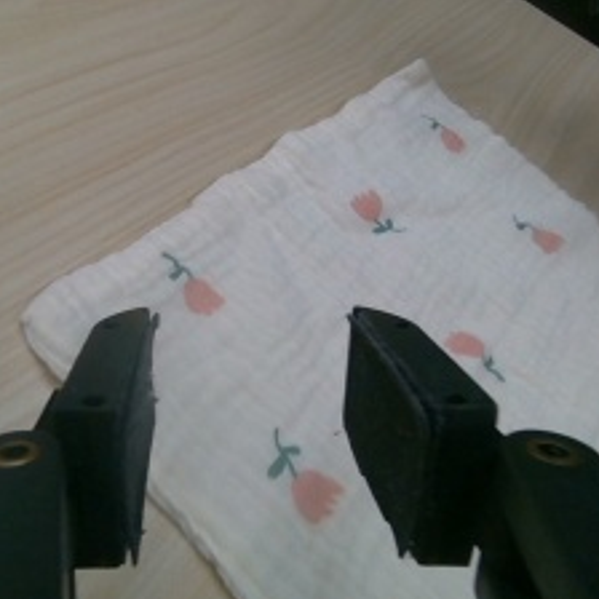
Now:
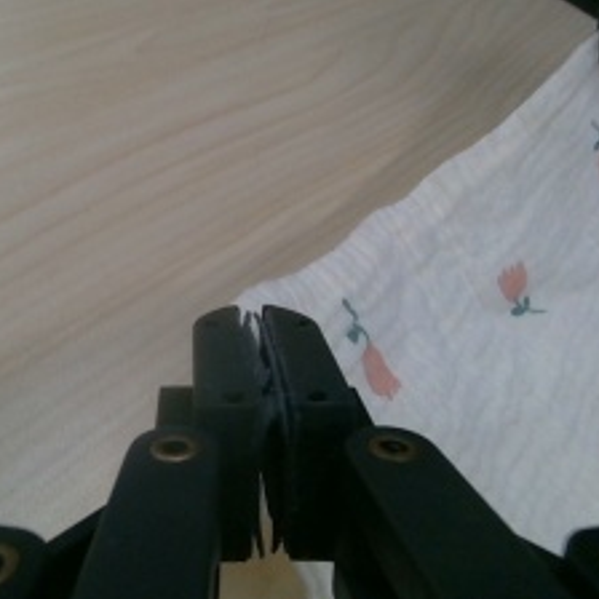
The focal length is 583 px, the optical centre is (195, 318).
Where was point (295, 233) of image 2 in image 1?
[177, 163]
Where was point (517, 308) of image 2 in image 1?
[378, 227]
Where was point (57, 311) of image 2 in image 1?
out of view
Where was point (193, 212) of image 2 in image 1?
[82, 144]
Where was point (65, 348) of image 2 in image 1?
out of view
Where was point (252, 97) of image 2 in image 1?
[149, 46]
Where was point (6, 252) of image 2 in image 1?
out of view
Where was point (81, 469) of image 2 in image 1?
out of view
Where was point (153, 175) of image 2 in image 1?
[47, 112]
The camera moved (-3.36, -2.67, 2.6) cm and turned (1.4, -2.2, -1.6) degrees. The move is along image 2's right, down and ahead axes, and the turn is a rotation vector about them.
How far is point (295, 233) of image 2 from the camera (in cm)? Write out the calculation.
Match in image 1: (177, 163)
Lens distortion: small
With the camera's turn undone = (177, 163) rotated by (-1.4, 2.2, 1.6) degrees = (204, 178)
Parallax in x = 204 - 295 = -91 px
Pixels from centre = 204 - 195 = 9 px
Depth = (focal length × move right - pixels from centre × move ahead) / parallax = (583 × (-3.36) - 9 × 2.6) / (-91) = (-1958.88 - 23.4) / (-91) = -1982.28 / (-91) = 21.8 cm
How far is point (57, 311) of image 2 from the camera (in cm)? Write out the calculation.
Match in image 1: out of view, so can't triangulate
Depth by eye ≈ 17.0 cm
